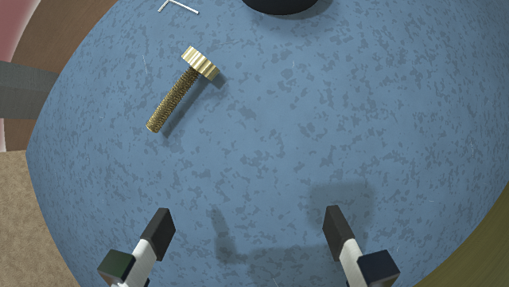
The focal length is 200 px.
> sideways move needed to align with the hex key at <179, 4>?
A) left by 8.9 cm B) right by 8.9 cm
A
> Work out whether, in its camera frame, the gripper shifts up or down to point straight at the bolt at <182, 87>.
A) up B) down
A
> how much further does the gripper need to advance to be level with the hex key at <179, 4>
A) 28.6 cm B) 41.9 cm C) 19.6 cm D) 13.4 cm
D
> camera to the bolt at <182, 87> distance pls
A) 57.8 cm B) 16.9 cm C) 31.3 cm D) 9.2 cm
B
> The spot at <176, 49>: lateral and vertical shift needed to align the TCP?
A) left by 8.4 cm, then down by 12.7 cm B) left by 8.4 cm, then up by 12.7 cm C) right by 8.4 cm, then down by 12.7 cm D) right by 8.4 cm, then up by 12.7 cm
B
